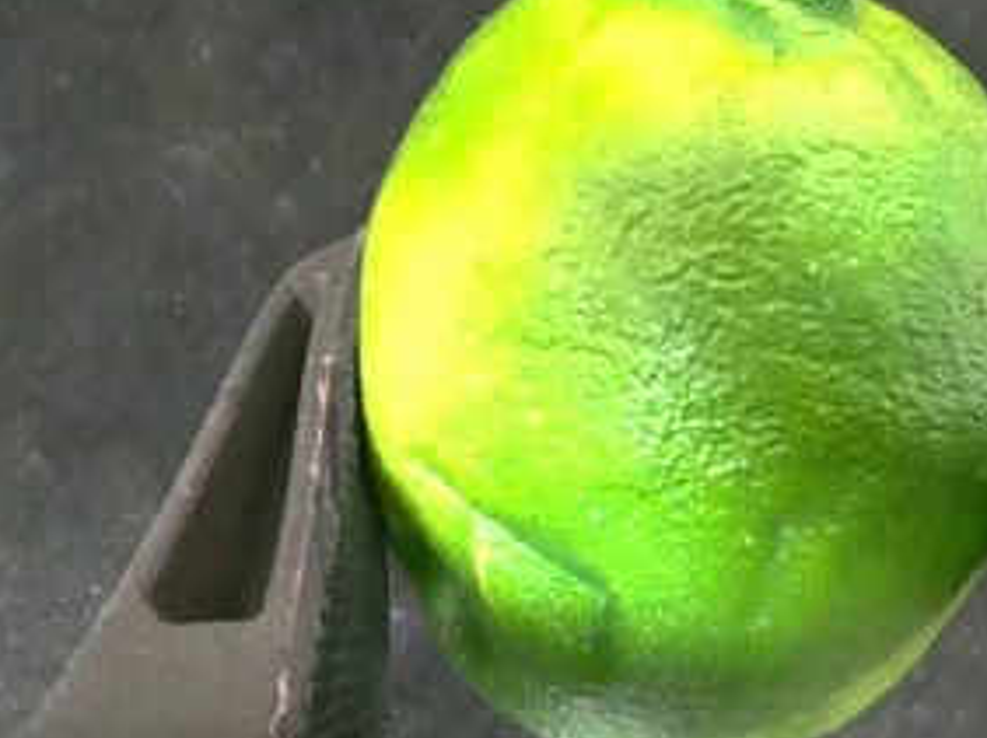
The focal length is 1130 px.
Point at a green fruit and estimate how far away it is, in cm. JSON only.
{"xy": [712, 323], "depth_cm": 7.3}
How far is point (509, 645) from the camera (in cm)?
8.6
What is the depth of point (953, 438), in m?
0.079
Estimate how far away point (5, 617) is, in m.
0.123
